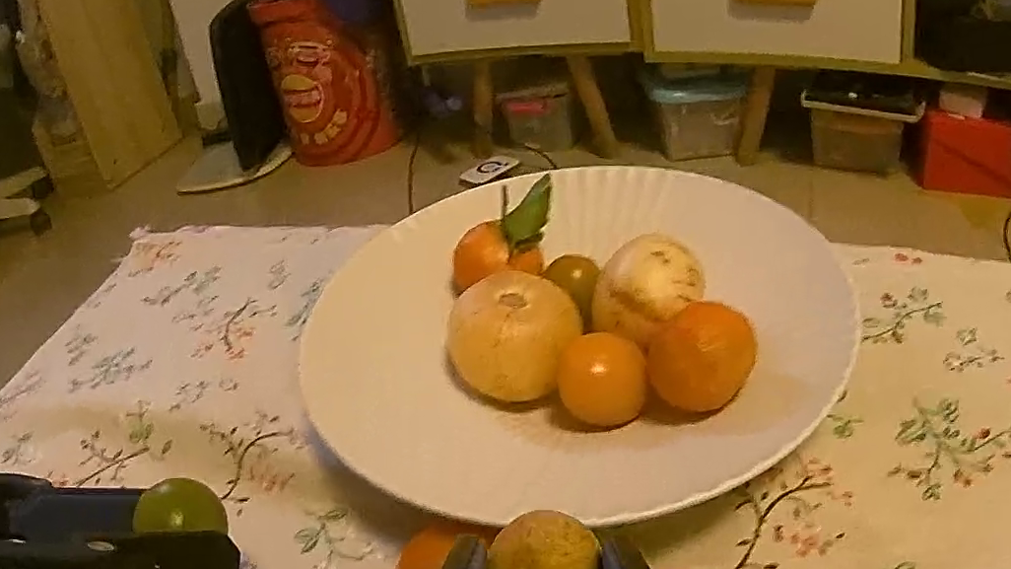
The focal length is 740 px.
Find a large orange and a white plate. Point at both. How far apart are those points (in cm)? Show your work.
Large orange: at (705, 351), depth ≈ 23.1 cm
White plate: at (387, 404), depth ≈ 26.3 cm
Offset in the image plane ≈ 11.0 cm
Depth offset = 26.3 - 23.1 = 3.2 cm
Total distance = √(offset in the image plane² + depth offset²) = √(11.0² + 3.2²) = 11.5 cm
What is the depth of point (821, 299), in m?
0.260
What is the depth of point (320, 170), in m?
1.325
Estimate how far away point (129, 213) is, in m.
1.389
